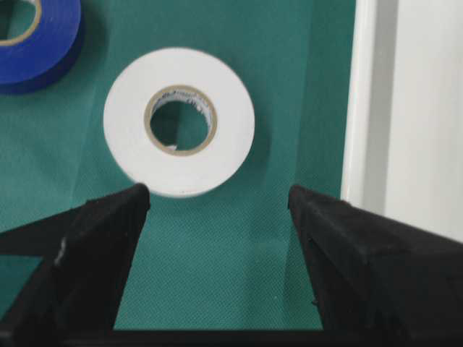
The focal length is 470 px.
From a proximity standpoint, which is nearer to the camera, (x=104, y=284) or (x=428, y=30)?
(x=104, y=284)

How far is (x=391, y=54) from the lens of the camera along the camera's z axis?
0.276 m

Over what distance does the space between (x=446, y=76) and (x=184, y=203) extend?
0.568 feet

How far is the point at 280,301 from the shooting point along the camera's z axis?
0.249 m

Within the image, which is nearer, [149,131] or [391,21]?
[149,131]

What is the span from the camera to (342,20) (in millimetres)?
276

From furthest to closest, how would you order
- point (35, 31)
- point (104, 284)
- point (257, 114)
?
point (257, 114)
point (35, 31)
point (104, 284)

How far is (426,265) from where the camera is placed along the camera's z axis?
3.34 inches

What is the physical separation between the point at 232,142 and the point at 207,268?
0.220 ft

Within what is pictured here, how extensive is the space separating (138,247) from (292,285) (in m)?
0.084

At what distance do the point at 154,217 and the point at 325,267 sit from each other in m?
0.134

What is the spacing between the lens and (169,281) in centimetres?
24.2

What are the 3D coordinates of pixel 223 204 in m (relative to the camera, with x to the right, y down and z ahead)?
(-0.003, 0.013, 0.252)

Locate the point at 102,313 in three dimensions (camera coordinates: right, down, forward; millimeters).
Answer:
(-32, 33, 117)

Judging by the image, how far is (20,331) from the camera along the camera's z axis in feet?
0.254

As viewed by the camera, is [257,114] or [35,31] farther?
[257,114]

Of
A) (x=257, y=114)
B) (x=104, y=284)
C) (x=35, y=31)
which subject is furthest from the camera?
(x=257, y=114)

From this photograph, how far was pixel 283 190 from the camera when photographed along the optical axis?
25.8 centimetres

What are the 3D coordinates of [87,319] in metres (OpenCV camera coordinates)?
(-0.035, 0.034, 0.116)

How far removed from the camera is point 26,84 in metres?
0.232

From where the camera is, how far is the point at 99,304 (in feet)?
0.391
